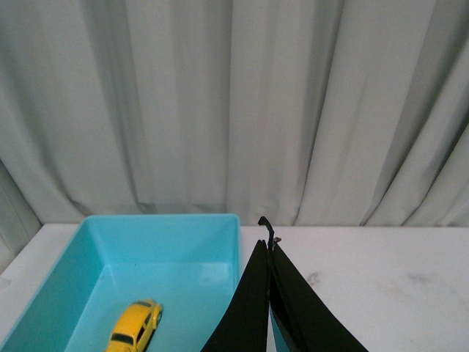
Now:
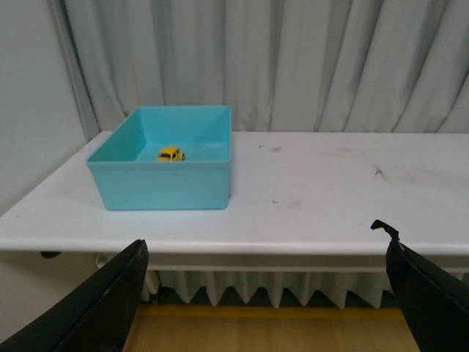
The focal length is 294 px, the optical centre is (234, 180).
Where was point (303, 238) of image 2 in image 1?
hidden
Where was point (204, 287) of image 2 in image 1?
hidden
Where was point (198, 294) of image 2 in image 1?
hidden
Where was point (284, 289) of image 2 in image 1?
hidden
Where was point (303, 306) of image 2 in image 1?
hidden
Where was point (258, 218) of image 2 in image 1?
hidden
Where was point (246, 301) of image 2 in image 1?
hidden
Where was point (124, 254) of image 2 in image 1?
on the gripper
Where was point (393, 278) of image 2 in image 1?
on the gripper
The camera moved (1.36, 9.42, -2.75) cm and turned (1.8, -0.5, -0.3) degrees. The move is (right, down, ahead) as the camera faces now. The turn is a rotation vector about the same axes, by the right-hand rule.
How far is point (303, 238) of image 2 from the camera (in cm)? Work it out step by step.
In image 1: hidden, so can't triangulate
Depth: about 47.5 cm
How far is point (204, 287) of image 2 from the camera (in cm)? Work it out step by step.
In image 1: hidden, so can't triangulate
Depth: about 101.2 cm
